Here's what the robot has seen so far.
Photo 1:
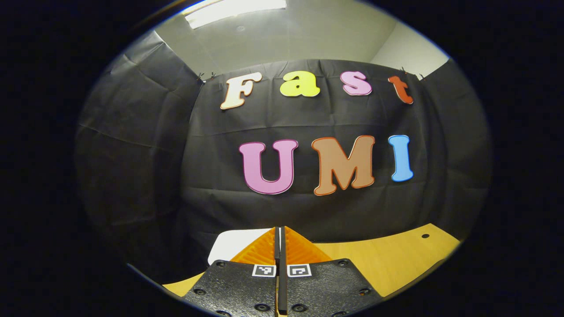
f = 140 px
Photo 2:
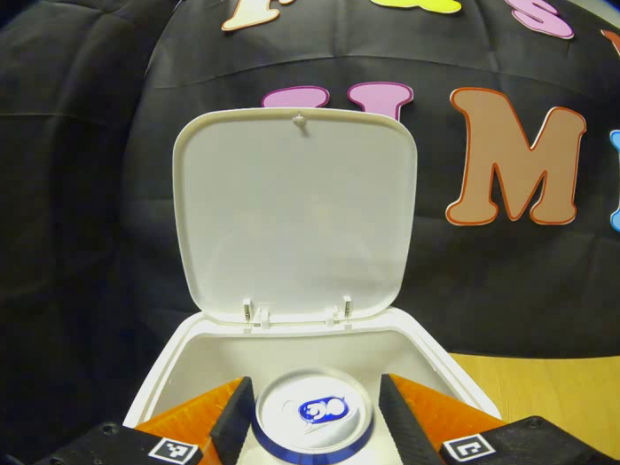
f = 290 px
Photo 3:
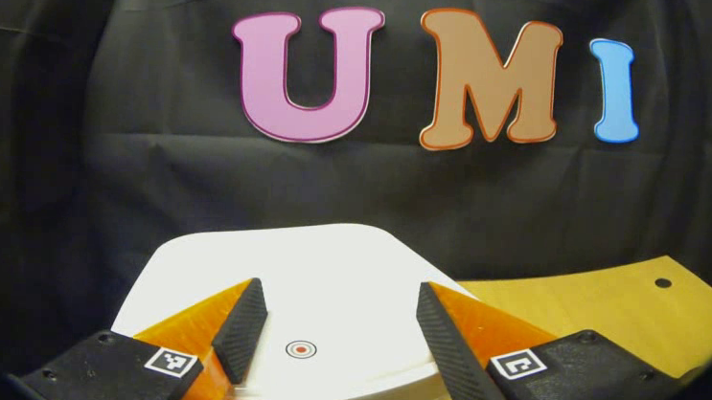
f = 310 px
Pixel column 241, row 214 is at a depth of sixty-four centimetres.
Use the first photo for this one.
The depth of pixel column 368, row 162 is fifty-eight centimetres.
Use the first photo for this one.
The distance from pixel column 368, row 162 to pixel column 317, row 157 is twenty-five centimetres.
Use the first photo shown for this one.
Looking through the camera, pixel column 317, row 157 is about sixty-three centimetres away.
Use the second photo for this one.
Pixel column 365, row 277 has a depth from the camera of twenty-four centimetres.
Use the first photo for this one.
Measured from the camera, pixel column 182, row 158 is seventy-one centimetres away.
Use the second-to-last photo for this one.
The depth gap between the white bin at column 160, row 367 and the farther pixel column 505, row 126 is twenty-three centimetres.
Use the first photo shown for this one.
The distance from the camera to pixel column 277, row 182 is sixty-six centimetres.
